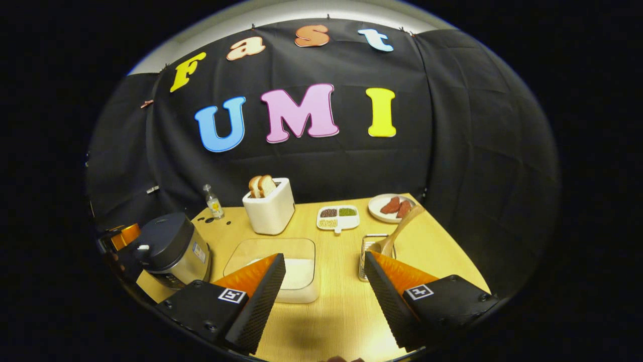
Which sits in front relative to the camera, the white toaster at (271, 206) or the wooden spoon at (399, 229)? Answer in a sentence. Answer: Looking at the white toaster at (271, 206) and the wooden spoon at (399, 229), the camera sits closer to the wooden spoon.
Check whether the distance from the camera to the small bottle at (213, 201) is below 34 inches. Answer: yes
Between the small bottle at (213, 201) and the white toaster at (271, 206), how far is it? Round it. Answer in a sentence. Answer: The real-world distance between the white toaster at (271, 206) and the small bottle at (213, 201) is approximately 14 inches.
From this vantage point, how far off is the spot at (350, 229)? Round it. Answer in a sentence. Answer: The camera is separated from the spot at (350, 229) by 21 inches.
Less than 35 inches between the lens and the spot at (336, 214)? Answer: yes
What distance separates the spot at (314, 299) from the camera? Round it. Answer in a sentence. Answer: The distance from the camera to the spot at (314, 299) comes out to 10 inches.
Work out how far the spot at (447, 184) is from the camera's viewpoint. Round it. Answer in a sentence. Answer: The camera sees the spot at (447, 184) at a depth of 30 inches.
